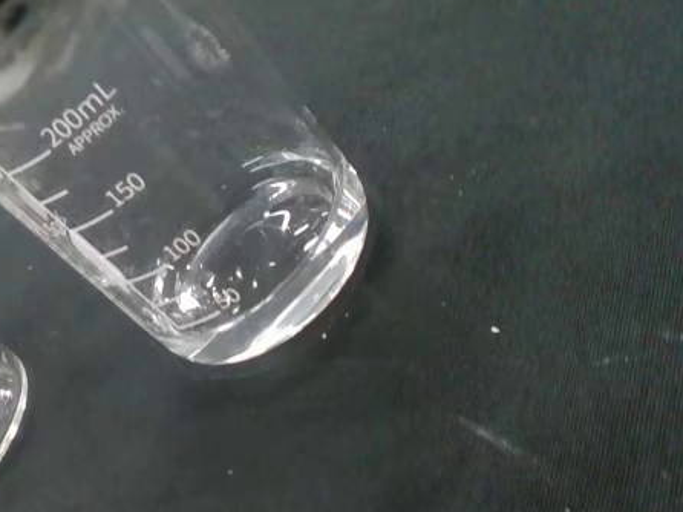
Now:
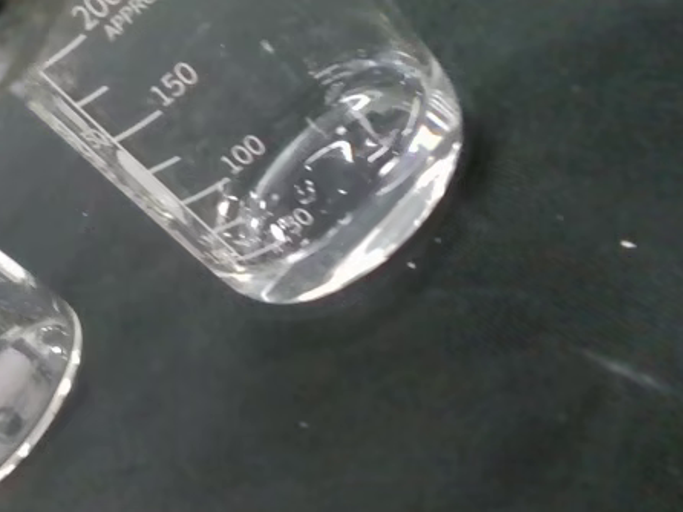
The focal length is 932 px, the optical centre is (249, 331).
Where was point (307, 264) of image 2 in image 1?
[234, 333]
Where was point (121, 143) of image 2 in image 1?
[77, 233]
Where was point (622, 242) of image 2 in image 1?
[491, 328]
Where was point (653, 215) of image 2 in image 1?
[514, 306]
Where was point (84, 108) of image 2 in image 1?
[46, 205]
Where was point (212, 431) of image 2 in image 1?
[148, 476]
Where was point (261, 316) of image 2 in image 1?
[192, 375]
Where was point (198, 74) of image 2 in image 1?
[145, 182]
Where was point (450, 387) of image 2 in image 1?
[352, 443]
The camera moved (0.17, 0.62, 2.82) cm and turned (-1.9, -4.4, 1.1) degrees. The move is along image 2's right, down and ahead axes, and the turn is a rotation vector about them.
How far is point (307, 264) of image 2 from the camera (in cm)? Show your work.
In image 1: (234, 333)
Lens distortion: small
Corrected for the turn = (234, 333) rotated by (1.9, 4.4, -1.1) degrees = (305, 302)
Shift in y = 302 - 264 = 38 px
Pixels from centre = 302 - 331 = -29 px
Depth = (focal length * move down - pixels from centre * move ahead) / shift = (932 * 0.62 - (-29) * 2.82) / 38 = (577.84 - (-81.78)) / 38 = 659.62 / 38 = 17.4 cm
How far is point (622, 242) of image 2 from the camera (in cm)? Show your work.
In image 1: (491, 328)
Lens distortion: small
Corrected for the turn = (491, 328) rotated by (1.9, 4.4, -1.1) degrees = (569, 291)
Shift in x = 569 - 622 = -53 px
Pixels from centre = 569 - 249 = 320 px
Depth = (focal length * move right - pixels from centre * move ahead) / shift = (932 * 0.17 - 320 * 2.82) / (-53) = (158.44 - 902.4) / (-53) = -743.96 / (-53) = 14.0 cm
